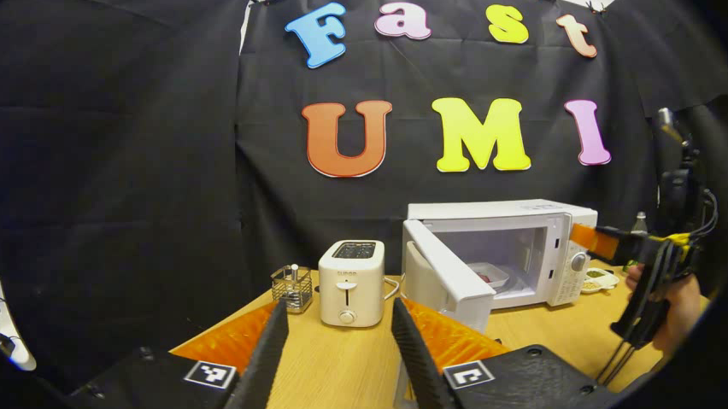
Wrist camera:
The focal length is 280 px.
**Estimate, in the real 3D scene, the distance from the toaster at pixel column 351, row 282 to the spot at pixel column 527, row 133.
A: 33cm
B: 22cm
C: 78cm
D: 51cm**
C: 78cm

**As seen in the photo, which lies farther from the camera: the toaster at pixel column 351, row 282 or the spot at pixel column 193, row 61?
A: the toaster at pixel column 351, row 282
B: the spot at pixel column 193, row 61**
B: the spot at pixel column 193, row 61

**Report the depth value at the spot at pixel column 527, row 133.
A: 42cm
B: 77cm**
B: 77cm

**What is the distance between the camera and the spot at pixel column 507, row 94?
A: 247cm
B: 78cm
C: 139cm**
B: 78cm

**From the camera, how far is the spot at pixel column 237, row 233?
A: 82cm
B: 140cm
C: 240cm**
A: 82cm

**What is the distance between the camera and the spot at pixel column 260, row 193?
A: 41cm
B: 88cm**
B: 88cm

**Compute the depth of the spot at pixel column 565, row 72 in camera coordinates.
A: 138cm
B: 71cm**
B: 71cm

